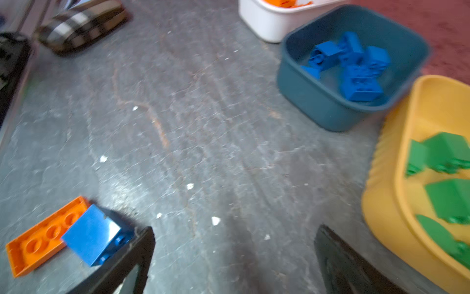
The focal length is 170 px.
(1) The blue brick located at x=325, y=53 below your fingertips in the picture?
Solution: No
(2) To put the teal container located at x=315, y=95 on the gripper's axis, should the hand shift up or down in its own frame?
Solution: Up
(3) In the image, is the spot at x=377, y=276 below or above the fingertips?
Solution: Below
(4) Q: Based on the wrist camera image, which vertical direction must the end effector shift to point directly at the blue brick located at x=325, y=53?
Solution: Up
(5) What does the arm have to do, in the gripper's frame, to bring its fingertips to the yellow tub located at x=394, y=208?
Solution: Right by 15.1 cm, then down by 3.2 cm, then forward by 4.7 cm
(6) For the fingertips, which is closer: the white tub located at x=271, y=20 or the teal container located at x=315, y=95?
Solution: The teal container
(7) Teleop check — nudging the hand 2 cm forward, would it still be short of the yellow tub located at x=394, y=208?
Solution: Yes
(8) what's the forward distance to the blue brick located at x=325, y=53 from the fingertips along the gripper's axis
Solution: Around 25.8 cm
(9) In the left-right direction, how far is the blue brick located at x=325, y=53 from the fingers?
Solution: Right by 16.7 cm
